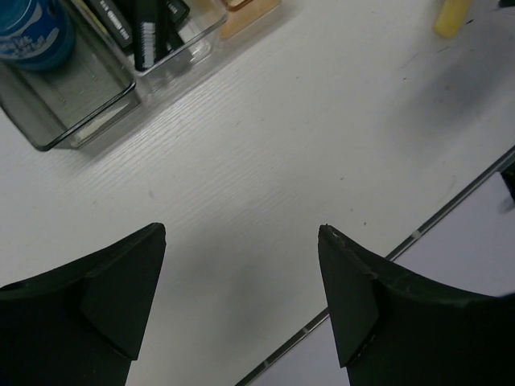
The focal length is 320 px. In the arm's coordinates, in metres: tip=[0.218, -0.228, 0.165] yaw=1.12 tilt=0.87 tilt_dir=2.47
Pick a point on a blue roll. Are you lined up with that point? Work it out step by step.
Blue roll: at (32, 36)
Where the gripper would land if it went straight down: (206, 206)
Error right in the image ≈ -0.121 m
Error up in the image ≈ 0.120 m
Image right, in the arm's axes = (cos(yaw), sin(yaw)) = (cos(1.12), sin(1.12)) = (0.436, 0.900)
Image up, in the arm's axes = (-sin(yaw), cos(yaw)) = (-0.900, 0.436)
Move = error right × image right + error up × image up = -0.121 × (0.436, 0.900) + 0.120 × (-0.900, 0.436) = (-0.161, -0.057) m
New position = tip + move = (0.218, -0.228) + (-0.161, -0.057) = (0.057, -0.285) m
Length of the move = √((-0.161)² + (-0.057)²) = 0.171 m
Lined up (within 0.02 m)? 0.171 ≥ 0.02, so no
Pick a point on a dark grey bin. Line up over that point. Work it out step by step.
Dark grey bin: at (72, 112)
Where the gripper would land if it went straight down: (206, 206)
Error right in the image ≈ -0.113 m
Error up in the image ≈ 0.082 m
Image right, in the arm's axes = (cos(yaw), sin(yaw)) = (cos(1.12), sin(1.12)) = (0.436, 0.900)
Image up, in the arm's axes = (-sin(yaw), cos(yaw)) = (-0.900, 0.436)
Move = error right × image right + error up × image up = -0.113 × (0.436, 0.900) + 0.082 × (-0.900, 0.436) = (-0.123, -0.066) m
New position = tip + move = (0.218, -0.228) + (-0.123, -0.066) = (0.095, -0.294) m
Length of the move = √((-0.123)² + (-0.066)²) = 0.140 m
Lined up before moving (within 0.02 m)? 0.140 ≥ 0.02, so no
